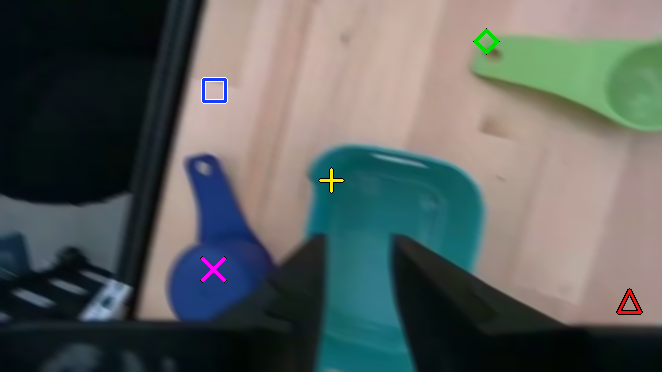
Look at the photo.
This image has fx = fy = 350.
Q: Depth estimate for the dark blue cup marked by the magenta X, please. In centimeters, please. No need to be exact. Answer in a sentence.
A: Along the camera's viewing axis, the dark blue cup marked by the magenta X is 25cm out.
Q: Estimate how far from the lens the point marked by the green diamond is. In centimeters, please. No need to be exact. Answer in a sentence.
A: The point marked by the green diamond has a depth from the camera of 25cm.
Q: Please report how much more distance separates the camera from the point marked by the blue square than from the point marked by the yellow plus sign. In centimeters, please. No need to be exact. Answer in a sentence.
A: Depth-wise, the point marked by the blue square exceeds the point marked by the yellow plus sign by 4cm.
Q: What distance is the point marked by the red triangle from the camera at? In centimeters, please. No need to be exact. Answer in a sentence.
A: The range from the camera to the point marked by the red triangle is 24cm.
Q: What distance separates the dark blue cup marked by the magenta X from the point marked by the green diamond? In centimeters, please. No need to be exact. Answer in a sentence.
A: distance from the dark blue cup marked by the magenta X to the point marked by the green diamond is roughly 25cm
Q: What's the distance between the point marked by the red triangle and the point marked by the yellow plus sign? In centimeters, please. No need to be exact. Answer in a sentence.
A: The actual distance between the point marked by the red triangle and the point marked by the yellow plus sign is close to 22cm.
